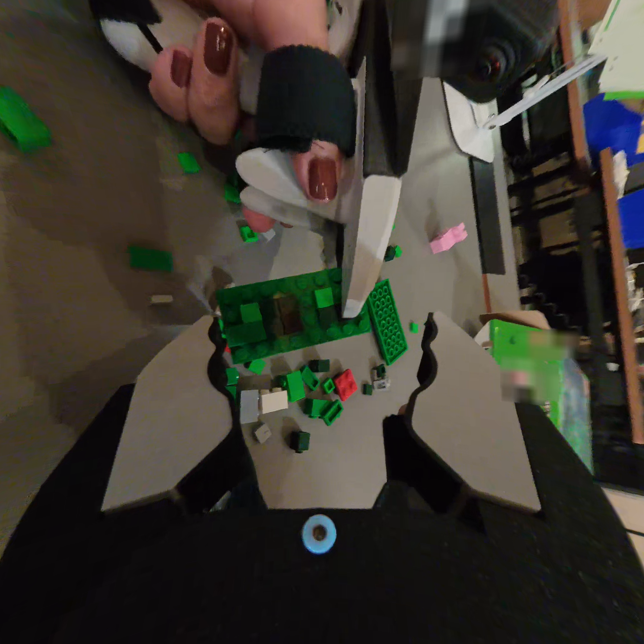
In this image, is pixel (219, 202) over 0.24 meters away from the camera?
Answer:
no
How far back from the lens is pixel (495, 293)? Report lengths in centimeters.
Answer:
44.0
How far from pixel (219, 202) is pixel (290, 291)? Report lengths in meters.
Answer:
0.069
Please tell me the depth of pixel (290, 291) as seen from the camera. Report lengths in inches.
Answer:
5.0
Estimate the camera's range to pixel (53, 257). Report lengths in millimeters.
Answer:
108
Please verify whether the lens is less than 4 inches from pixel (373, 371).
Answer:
no
